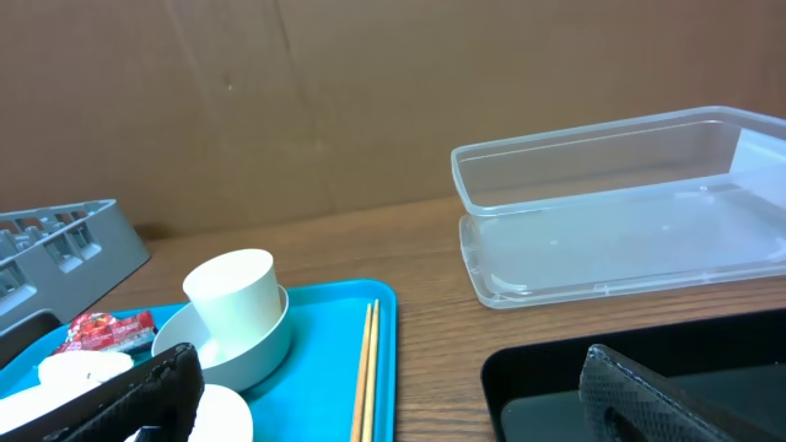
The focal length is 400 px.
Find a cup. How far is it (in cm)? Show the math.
Pixel: (230, 286)
Edges: (200, 317), (276, 283)
Apparent size = √((276 − 200)² + (317 − 283)²) = 83 px
Physical size ≈ 6.7 cm
Depth = focal length × physical size ÷ apparent size = 400 × 6.7 ÷ 83 = 32.3 cm
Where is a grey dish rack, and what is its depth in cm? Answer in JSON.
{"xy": [71, 247], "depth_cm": 51.6}
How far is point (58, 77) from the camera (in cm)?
57.8
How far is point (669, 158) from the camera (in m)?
0.474
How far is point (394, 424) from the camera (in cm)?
28.8
